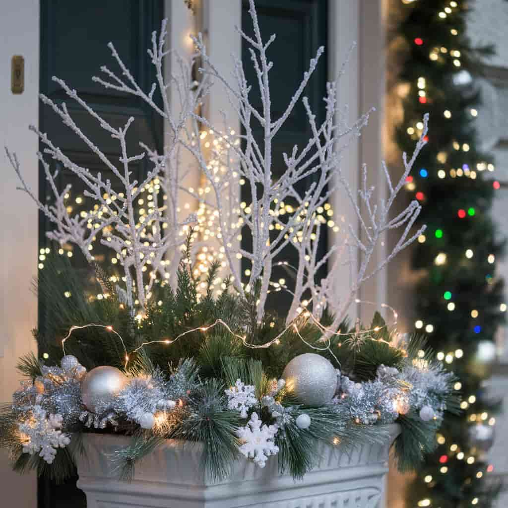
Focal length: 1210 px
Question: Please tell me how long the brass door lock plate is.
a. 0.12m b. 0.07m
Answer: b. 0.07m

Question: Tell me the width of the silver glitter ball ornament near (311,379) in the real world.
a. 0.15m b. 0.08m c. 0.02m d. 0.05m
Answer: b. 0.08m

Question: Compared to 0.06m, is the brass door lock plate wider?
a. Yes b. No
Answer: b. No

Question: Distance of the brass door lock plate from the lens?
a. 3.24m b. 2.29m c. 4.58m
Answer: b. 2.29m

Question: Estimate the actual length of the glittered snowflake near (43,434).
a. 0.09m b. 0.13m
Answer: a. 0.09m

